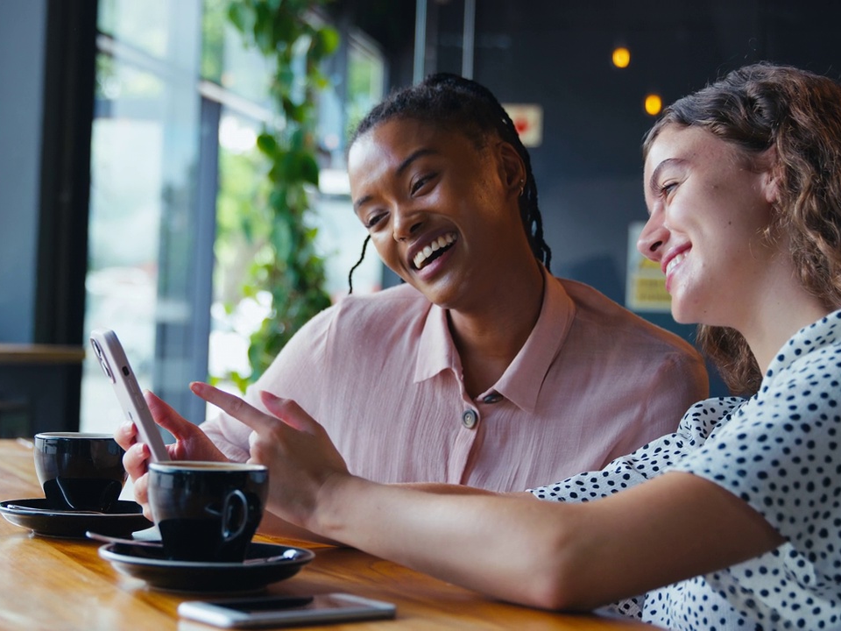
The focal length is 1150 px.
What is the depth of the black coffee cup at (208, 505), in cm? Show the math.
Edges: (148, 498), (267, 498)
Real size ≈ 10.2 cm
Size in the image = 267 − 148 = 119 px
Depth = focal length × real size / size in the image = 1150 × 10.2 / 119 = 98.6 cm
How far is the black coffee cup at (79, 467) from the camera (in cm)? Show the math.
Edges: (36, 473), (125, 473)
Real size ≈ 10.2 cm
Size in the image = 125 − 36 = 89 px
Depth = focal length × real size / size in the image = 1150 × 10.2 / 89 = 131.8 cm
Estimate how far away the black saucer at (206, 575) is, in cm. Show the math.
Edges: (102, 558), (315, 556)
Real size ≈ 18.1 cm
Size in the image = √((315 − 102)² + (558 − 556)²) = 213 px
Depth = focal length × real size / size in the image = 1150 × 18.1 / 213 = 97.7 cm
